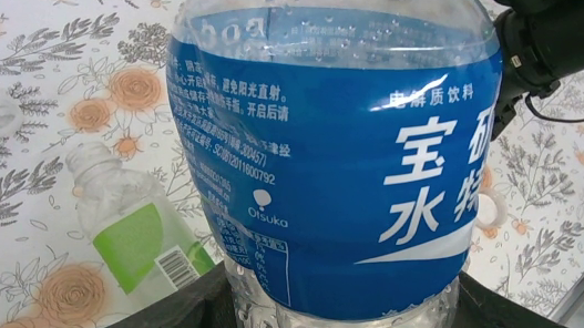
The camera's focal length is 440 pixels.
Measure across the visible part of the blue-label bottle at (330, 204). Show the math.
Physical span ≈ 5.4 cm
Endpoints: (202, 204), (477, 204)
Span in pixels = 477 - 202 = 275 px
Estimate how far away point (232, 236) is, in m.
0.08
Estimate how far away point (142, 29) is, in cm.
38.0
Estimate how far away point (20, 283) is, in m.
0.29
